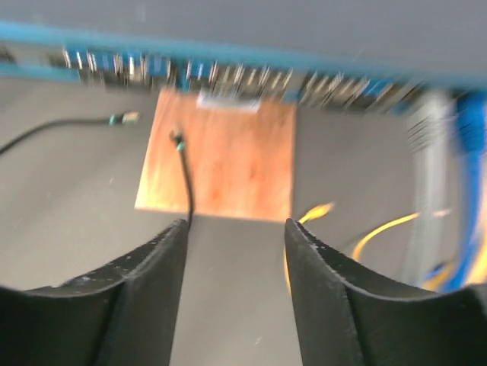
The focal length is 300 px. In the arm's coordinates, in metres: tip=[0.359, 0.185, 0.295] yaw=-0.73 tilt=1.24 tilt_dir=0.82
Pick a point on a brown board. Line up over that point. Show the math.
Brown board: pixel (239, 150)
Going straight down, the gripper lands at: (230, 272)
Gap right in the image ≈ 0.011 m
Gap up in the image ≈ 0.176 m
Image right, in the arm's axes = (cos(yaw), sin(yaw)) = (cos(-0.73), sin(-0.73)) = (0.745, -0.667)
Image up, in the arm's axes = (-sin(yaw), cos(yaw)) = (0.667, 0.745)
Move = gap right × image right + gap up × image up = 0.011 × (0.745, -0.667) + 0.176 × (0.667, 0.745) = (0.126, 0.124) m
New position = tip + move = (0.359, 0.185) + (0.126, 0.124) = (0.485, 0.309) m
Length of the move = √(0.126² + 0.124²) = 0.177 m
Lined up to begin with (within 0.02 m)? 0.177 ≥ 0.02, so no
